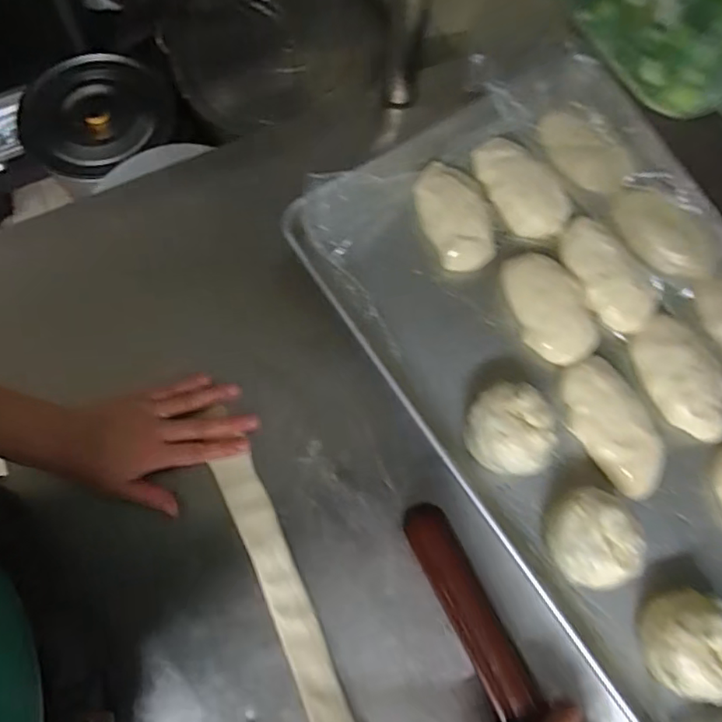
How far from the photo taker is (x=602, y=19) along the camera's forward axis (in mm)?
262

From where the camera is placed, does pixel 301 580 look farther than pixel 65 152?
No

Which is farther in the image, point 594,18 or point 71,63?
point 71,63

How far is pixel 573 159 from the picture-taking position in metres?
0.59

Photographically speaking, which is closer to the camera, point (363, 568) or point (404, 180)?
point (363, 568)

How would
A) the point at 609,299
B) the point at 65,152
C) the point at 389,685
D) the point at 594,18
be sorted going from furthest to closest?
the point at 65,152 > the point at 609,299 > the point at 389,685 > the point at 594,18

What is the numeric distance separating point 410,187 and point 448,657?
454mm

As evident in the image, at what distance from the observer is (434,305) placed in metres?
0.55

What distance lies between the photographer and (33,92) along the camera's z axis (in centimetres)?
128.7

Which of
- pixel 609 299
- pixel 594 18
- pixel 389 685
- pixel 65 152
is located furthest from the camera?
pixel 65 152

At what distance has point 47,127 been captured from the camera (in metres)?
1.19

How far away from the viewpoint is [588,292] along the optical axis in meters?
0.54

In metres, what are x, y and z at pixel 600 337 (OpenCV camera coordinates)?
(0.244, -0.024, 0.549)

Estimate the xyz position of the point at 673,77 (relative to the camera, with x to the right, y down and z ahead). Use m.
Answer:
(0.143, -0.130, 0.246)

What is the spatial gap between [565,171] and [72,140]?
3.440 ft

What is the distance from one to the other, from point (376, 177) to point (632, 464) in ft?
1.22

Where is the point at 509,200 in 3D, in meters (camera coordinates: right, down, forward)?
(0.159, -0.171, 0.573)

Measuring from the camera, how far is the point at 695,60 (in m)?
0.23

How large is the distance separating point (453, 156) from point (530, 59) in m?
0.14

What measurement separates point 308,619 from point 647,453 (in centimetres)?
33.5

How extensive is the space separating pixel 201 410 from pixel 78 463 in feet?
0.36

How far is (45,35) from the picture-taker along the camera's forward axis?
1.38 m

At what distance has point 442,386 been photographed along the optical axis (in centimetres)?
52.5
